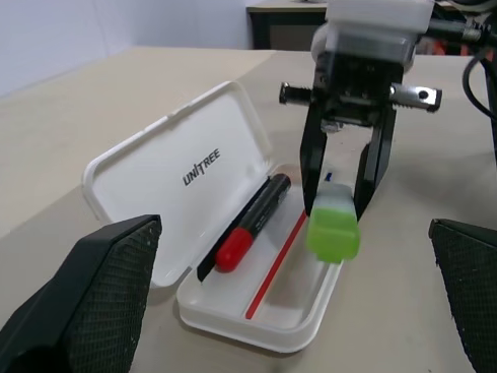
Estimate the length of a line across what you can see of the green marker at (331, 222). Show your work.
Real size ≈ 2.6 cm
Edge pixels: (308, 222), (357, 222)
Size in pixels = 357 - 308 = 49 px
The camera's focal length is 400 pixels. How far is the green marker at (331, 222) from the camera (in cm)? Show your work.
Depth = focal length · real size / size in pixels = 400 · 2.6 / 49 = 21.2 cm
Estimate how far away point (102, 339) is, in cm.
6.8
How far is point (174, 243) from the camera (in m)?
0.26
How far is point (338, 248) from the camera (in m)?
0.21
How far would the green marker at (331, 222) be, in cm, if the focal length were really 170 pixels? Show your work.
Depth = focal length · real size / size in pixels = 170 · 2.6 / 49 = 9.0 cm
